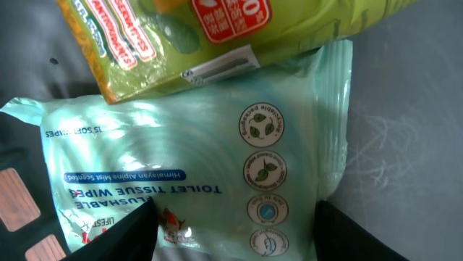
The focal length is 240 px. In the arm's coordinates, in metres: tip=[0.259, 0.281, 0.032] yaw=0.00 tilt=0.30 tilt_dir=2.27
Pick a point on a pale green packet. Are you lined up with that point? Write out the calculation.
Pale green packet: at (227, 149)
Going straight down, the gripper lands at: (230, 214)
Gap right in the picture ~ 0.001 m
Gap up in the picture ~ 0.031 m
Picture right, in the arm's axes = (cos(yaw), sin(yaw)) = (cos(0.00), sin(0.00)) = (1.000, 0.000)
Picture up, in the arm's axes = (-sin(yaw), cos(yaw)) = (0.000, 1.000)
Move = gap right * picture right + gap up * picture up = 0.001 * (1.000, 0.000) + 0.031 * (0.000, 1.000) = (0.001, 0.031) m
New position = tip + move = (0.259, 0.281) + (0.001, 0.031) = (0.260, 0.312) m
Distance to move = sqrt(0.001**2 + 0.031**2) = 0.031 m
Lined up (within 0.02 m)? 0.031 >= 0.02, so no
